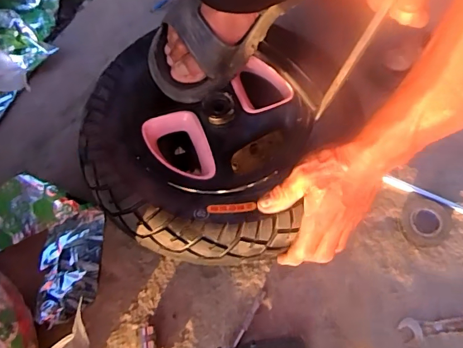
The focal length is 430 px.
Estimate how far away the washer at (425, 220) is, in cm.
52.2
